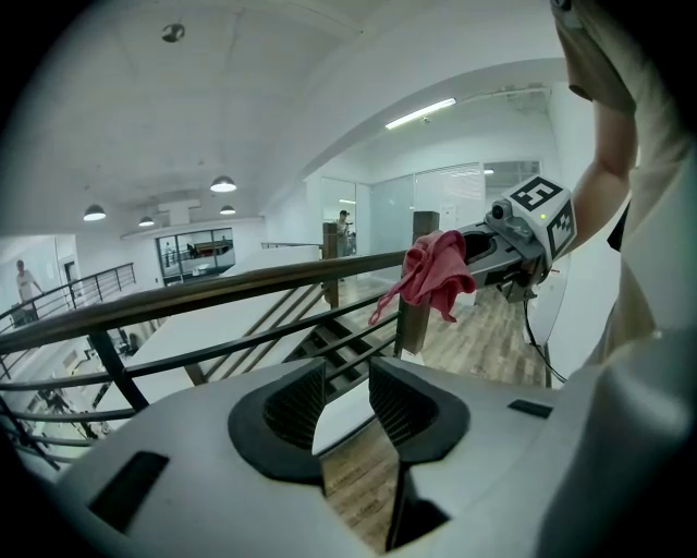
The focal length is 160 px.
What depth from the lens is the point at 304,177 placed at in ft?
8.875

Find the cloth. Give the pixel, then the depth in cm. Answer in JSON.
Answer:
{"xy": [436, 271], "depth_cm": 15.1}

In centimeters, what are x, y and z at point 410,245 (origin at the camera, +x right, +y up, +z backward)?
(127.3, 75.5, -344.3)

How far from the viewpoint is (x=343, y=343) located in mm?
795

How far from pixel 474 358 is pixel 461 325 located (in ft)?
2.220

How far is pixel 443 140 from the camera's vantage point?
2246 mm

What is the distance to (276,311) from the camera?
2015mm

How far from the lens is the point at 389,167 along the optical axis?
333.8cm

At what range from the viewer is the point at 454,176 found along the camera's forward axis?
7.601 feet

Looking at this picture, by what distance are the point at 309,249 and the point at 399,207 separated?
2382 millimetres

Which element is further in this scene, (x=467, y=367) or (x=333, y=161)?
(x=333, y=161)

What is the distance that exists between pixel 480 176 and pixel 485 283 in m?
3.109

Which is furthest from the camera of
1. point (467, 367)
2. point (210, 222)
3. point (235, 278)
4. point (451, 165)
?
point (210, 222)

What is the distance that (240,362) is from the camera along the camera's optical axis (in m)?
1.788

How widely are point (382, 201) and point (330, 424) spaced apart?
164.75 inches

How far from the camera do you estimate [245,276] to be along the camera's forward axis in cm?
44.3

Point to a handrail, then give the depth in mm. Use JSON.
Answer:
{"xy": [263, 286], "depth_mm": 473}

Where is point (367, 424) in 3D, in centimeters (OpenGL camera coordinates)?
(10.2, -91.5, -85.2)

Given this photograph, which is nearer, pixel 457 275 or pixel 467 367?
pixel 457 275
